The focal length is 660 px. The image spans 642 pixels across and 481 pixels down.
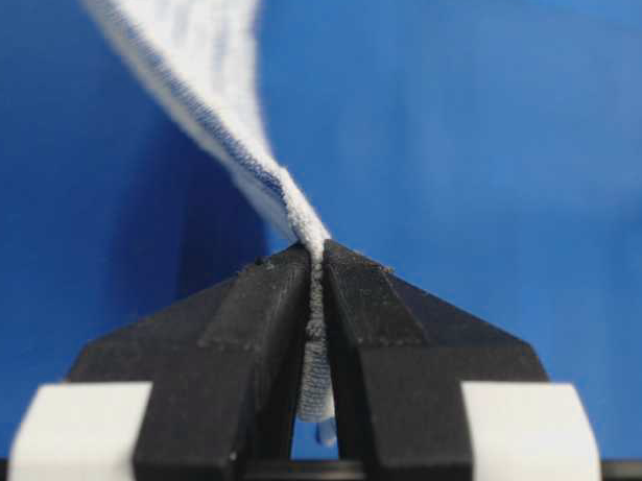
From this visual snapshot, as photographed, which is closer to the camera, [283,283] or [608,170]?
[283,283]

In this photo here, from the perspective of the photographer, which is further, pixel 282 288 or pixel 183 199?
pixel 183 199

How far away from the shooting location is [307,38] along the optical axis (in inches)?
13.08

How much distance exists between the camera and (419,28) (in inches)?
13.92

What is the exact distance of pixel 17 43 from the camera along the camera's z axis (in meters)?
0.287

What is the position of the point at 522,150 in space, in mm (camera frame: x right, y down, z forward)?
(107, -48, 354)

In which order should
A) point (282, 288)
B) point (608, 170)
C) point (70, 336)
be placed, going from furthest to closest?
point (608, 170), point (70, 336), point (282, 288)

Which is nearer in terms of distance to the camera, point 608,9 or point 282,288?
point 282,288

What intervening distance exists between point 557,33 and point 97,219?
0.910 ft

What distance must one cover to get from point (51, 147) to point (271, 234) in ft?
0.332

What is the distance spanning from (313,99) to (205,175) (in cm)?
6.9

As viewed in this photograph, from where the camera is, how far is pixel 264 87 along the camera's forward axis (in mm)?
318

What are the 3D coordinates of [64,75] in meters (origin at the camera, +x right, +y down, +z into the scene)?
(-0.113, -0.073, 0.289)

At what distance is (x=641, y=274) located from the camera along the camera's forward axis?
357 mm

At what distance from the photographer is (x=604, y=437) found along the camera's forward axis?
0.325m

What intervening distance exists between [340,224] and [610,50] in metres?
0.212

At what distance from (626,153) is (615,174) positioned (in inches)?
0.67

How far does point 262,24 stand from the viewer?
1.071 feet

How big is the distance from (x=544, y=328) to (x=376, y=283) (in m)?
0.242

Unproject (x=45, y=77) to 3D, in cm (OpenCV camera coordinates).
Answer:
(-12.0, -7.1, 28.7)

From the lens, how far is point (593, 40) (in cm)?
39.3

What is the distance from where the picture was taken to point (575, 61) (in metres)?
0.383

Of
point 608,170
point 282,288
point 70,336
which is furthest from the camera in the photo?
point 608,170
